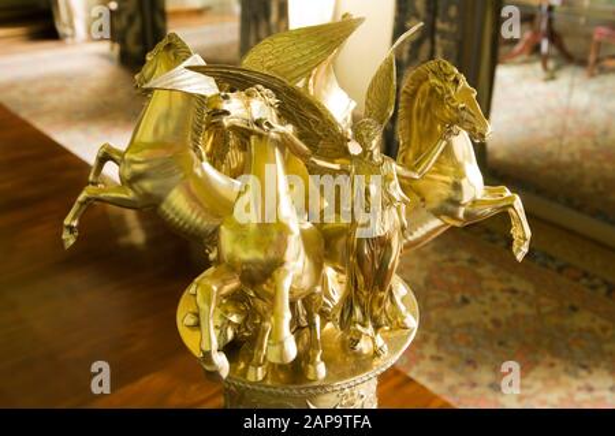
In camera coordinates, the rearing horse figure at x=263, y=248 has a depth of 1.197 m.
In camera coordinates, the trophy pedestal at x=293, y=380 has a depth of 1.292 m.
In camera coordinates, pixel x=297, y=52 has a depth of 1.278 m.
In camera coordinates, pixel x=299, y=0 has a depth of 1.355 m.
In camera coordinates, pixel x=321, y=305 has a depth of 1.350 m.
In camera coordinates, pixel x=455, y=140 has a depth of 1.314 m.
